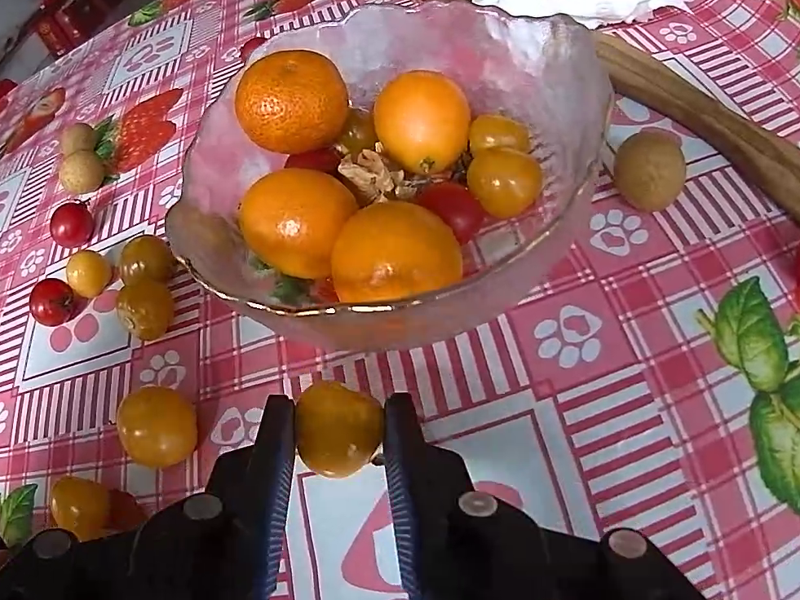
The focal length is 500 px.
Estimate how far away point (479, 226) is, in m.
0.139
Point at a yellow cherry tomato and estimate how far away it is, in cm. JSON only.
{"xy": [338, 428], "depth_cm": 11.1}
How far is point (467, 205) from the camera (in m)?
0.140
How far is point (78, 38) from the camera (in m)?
2.449
